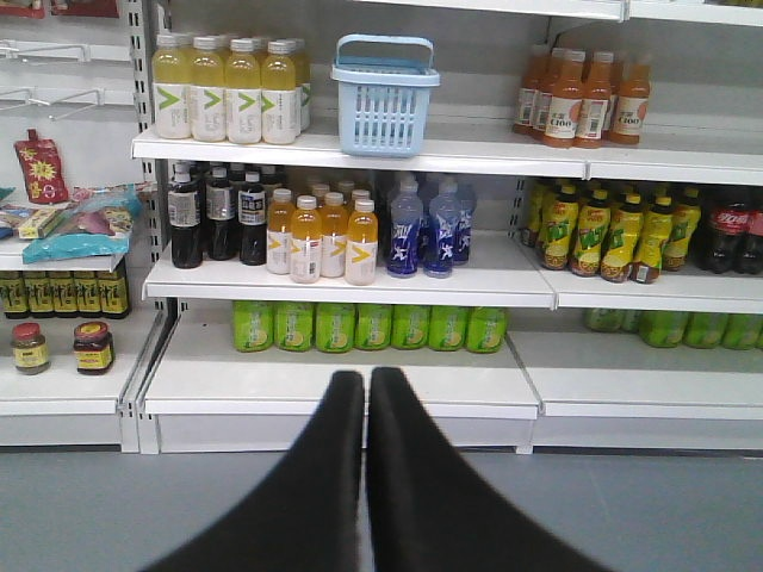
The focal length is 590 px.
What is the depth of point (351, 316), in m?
1.457
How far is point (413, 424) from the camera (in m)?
0.092
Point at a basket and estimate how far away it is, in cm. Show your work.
Position in the image: (384, 93)
Edges: (339, 94), (429, 98)
Span in pixels = sqrt((429 - 339)**2 + (98 - 94)**2) = 90 px
True span ~ 16.5 cm
Depth = focal length * true span / span in pixels = 590 * 16.5 / 90 = 108.2 cm
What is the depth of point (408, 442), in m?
0.087
